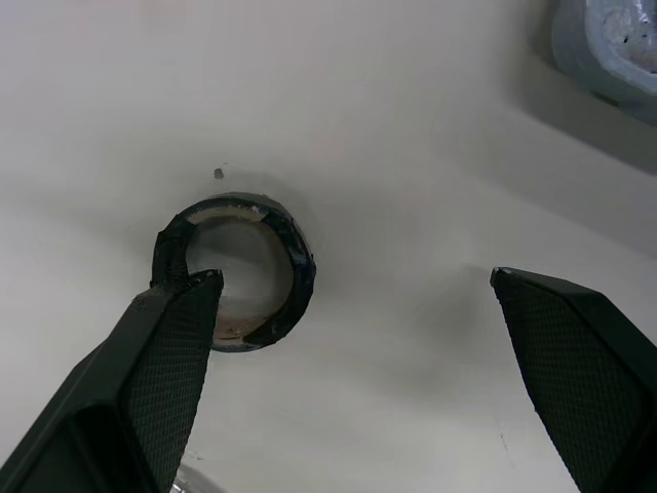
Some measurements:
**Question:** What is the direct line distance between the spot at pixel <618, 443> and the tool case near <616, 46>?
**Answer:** Around 85 millimetres

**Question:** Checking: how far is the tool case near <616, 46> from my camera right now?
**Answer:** Around 92 millimetres

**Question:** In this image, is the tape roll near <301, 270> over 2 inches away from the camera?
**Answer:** Yes

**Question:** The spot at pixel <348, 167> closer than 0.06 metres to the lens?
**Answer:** No

